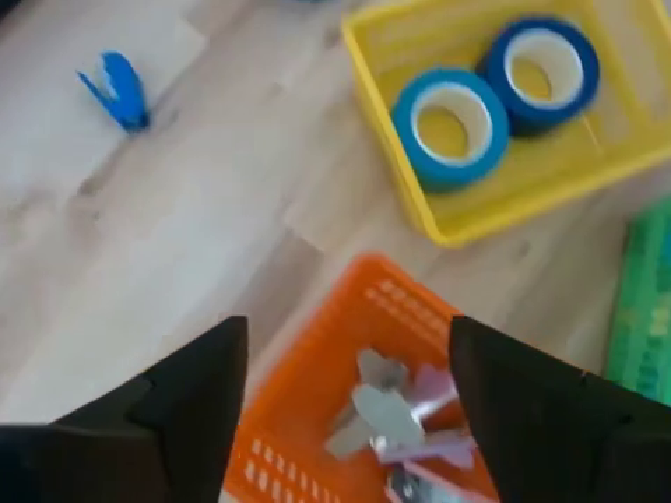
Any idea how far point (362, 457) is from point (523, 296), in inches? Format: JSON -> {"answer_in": 4.9}
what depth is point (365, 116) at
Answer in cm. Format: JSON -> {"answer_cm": 25.8}
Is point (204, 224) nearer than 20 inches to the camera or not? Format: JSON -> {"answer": true}
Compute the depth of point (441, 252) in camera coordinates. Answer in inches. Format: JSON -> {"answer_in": 10.0}
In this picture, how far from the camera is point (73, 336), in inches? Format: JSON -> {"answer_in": 8.8}
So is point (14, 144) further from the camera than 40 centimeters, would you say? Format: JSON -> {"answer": false}
